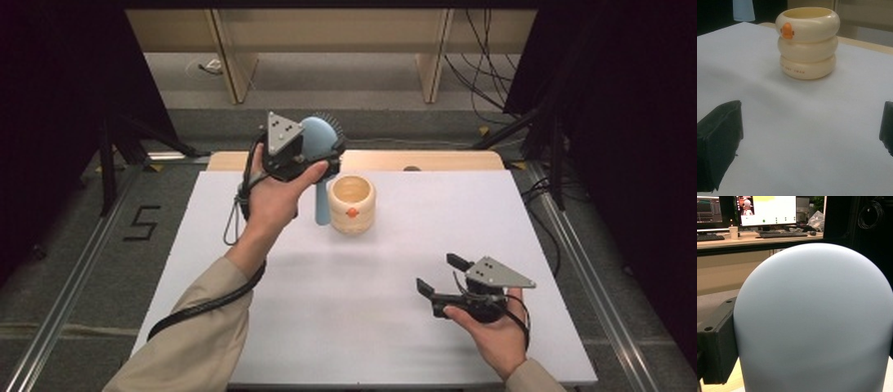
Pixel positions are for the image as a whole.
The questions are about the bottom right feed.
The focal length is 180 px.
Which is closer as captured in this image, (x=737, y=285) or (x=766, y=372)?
(x=766, y=372)

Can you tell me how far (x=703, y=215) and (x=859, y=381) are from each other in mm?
1842

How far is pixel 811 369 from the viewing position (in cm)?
7.2

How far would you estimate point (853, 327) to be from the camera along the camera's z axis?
72 millimetres

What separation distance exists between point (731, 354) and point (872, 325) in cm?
6.3

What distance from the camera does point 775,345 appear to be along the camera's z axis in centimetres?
7.3

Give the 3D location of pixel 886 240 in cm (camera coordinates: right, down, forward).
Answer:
(58.5, -34.4, 112.9)

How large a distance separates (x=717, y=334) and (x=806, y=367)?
3.8 centimetres

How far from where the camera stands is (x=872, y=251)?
4.006 ft

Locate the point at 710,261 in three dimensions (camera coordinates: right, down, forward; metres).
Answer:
(-0.674, -0.258, 1.414)

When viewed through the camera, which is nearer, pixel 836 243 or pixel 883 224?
pixel 883 224

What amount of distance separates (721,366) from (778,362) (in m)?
0.02

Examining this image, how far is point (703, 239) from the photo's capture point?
1425mm

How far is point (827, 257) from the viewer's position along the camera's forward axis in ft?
0.25

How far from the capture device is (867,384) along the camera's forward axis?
0.251 ft

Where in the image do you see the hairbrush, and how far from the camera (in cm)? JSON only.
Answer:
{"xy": [814, 322], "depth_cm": 7.1}

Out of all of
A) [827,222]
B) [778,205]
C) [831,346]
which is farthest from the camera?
[778,205]

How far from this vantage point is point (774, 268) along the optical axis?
7.7cm
